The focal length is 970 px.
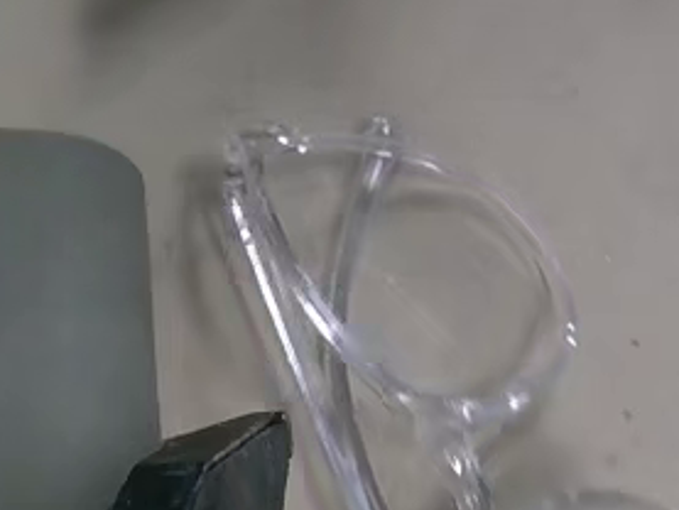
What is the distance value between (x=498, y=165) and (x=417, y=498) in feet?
0.184

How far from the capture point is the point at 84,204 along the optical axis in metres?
0.138

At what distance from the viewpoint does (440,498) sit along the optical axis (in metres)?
0.136

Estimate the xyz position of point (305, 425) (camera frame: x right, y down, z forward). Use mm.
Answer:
(-5, 25, 141)

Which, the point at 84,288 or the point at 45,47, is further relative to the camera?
the point at 45,47

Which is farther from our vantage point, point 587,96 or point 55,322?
point 587,96

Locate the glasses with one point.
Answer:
(464, 447)

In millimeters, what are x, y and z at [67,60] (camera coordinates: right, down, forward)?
(-44, -31, 166)

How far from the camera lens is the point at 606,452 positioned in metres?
0.137

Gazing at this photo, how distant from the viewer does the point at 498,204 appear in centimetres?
15.5

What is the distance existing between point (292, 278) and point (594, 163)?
0.174 feet

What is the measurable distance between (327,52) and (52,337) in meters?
0.069

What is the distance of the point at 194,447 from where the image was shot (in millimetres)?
91

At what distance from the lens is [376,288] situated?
15.0cm

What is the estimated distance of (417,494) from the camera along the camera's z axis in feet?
0.447

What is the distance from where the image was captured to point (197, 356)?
0.146 metres
